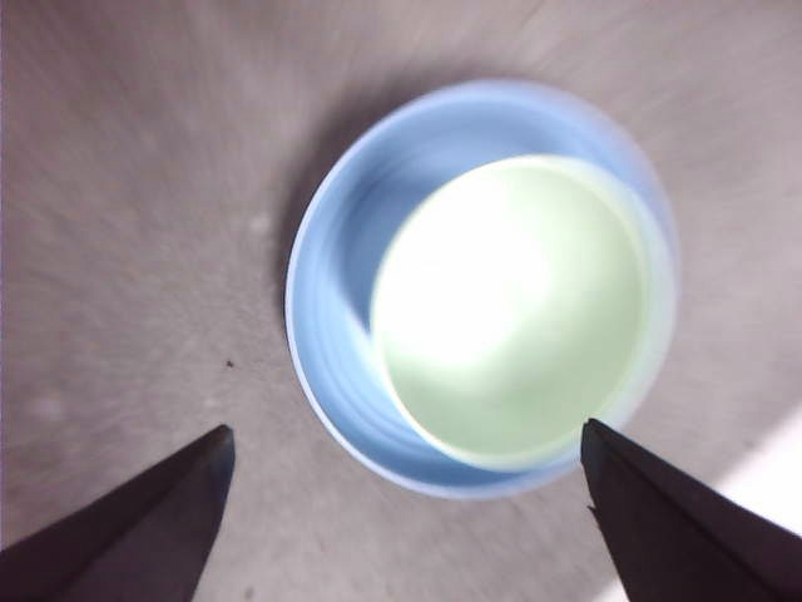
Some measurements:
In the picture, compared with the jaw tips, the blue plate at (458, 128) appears higher.
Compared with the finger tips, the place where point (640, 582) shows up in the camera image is lower.
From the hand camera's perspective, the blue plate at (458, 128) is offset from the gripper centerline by 2 inches up.
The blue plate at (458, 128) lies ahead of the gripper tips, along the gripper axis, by 7 inches.
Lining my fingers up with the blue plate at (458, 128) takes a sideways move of 1 inch to the right.
